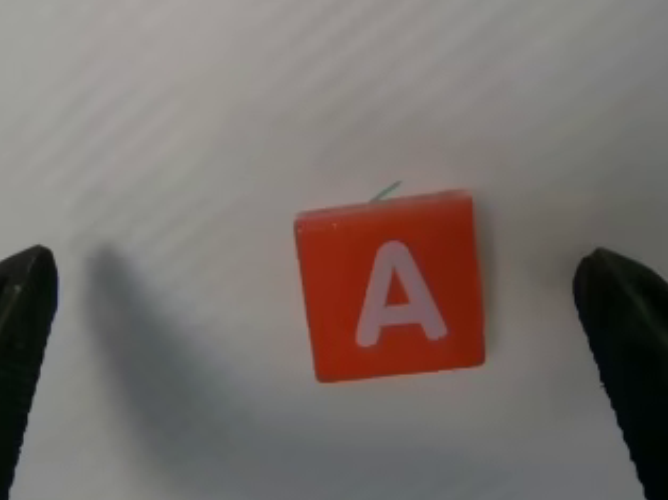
Teleop here, how wide is the tile so I can set the jaws? Give it in cm. Return JSON.

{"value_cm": 3.0}

Estimate how far from the lens the tile is. Give it in cm. Return JSON.

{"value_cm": 11.7}

